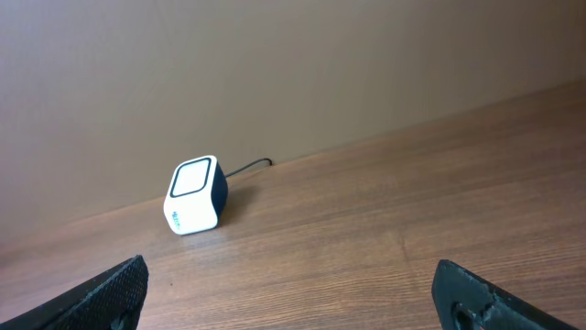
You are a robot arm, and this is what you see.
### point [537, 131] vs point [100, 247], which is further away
Point [100, 247]

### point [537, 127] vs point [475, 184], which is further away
Point [537, 127]

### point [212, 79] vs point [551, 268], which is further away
Point [212, 79]

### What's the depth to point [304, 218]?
443 millimeters

